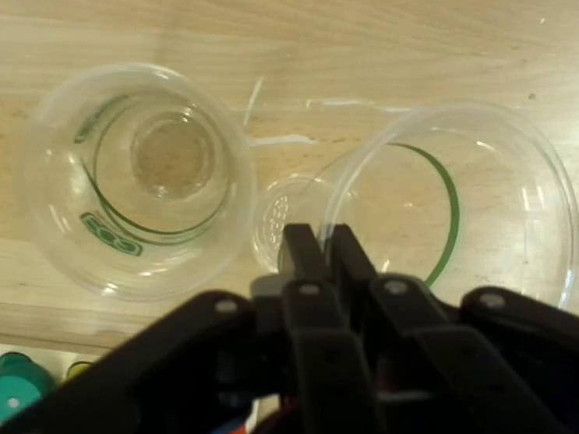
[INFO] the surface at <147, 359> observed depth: 0.098m
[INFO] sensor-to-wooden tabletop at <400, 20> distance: 0.320m
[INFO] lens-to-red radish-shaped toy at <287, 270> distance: can't see any red radish-shaped toy
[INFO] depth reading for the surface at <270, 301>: 0.130m
